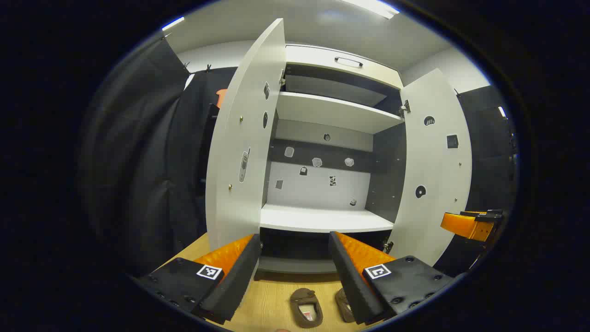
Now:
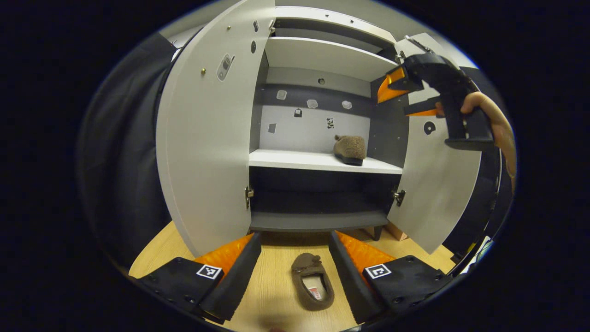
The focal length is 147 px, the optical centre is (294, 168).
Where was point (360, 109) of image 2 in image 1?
[361, 165]
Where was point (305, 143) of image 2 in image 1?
[308, 198]
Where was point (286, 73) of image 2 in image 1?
[293, 128]
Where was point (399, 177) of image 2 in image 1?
[389, 232]
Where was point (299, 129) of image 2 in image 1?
[304, 187]
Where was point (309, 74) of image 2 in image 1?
[316, 128]
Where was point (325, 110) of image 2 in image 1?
[329, 168]
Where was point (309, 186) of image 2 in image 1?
[310, 236]
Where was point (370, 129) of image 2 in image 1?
[369, 185]
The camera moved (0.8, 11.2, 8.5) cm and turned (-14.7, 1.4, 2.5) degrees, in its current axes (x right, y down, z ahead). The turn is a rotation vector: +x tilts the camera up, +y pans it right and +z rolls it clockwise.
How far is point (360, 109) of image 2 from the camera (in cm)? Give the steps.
Match in image 1: (361, 165)
Lens distortion: too large to triangulate
Estimated depth ≈ 65.9 cm
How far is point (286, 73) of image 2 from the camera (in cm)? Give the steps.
Match in image 1: (293, 128)
Lens distortion: too large to triangulate
Estimated depth ≈ 58.7 cm
